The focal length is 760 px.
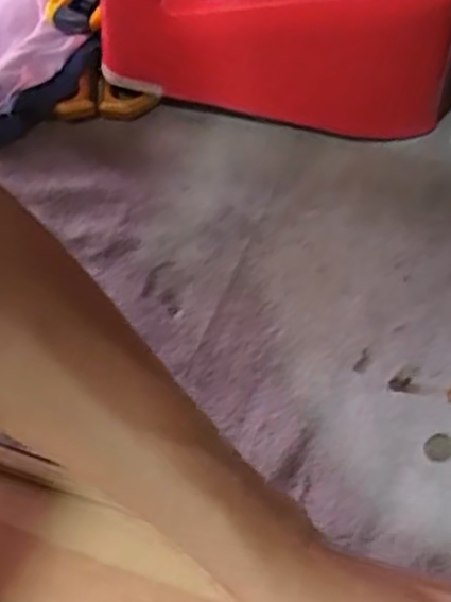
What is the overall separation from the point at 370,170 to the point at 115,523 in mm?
260

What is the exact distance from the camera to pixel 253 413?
0.407 metres

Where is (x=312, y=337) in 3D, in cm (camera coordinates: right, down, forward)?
(4.9, 2.1, 42.4)

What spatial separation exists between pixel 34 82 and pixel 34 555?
0.939 ft

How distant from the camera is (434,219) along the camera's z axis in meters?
0.452

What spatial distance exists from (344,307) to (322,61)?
0.140 m

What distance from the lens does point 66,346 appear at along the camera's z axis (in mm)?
288

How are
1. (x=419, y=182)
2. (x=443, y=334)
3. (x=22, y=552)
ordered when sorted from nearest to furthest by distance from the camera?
1. (x=22, y=552)
2. (x=443, y=334)
3. (x=419, y=182)

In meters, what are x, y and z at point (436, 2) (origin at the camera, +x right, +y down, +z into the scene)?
(0.109, -0.151, 0.404)

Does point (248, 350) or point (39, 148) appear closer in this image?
point (248, 350)

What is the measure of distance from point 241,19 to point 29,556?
0.999 feet

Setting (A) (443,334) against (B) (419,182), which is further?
(B) (419,182)

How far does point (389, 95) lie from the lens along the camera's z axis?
1.499 feet

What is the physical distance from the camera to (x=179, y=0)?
1.474 feet

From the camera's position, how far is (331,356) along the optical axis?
417 mm

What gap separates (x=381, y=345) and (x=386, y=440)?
5.5 cm

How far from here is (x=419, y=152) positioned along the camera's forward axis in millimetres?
478

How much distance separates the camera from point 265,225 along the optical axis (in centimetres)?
45.6

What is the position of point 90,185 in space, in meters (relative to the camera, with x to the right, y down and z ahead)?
(-0.081, -0.068, 0.485)

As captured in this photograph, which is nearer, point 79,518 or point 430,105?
point 79,518

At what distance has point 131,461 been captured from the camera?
0.290 m

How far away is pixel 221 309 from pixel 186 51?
6.05 inches

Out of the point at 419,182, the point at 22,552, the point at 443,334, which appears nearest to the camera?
the point at 22,552
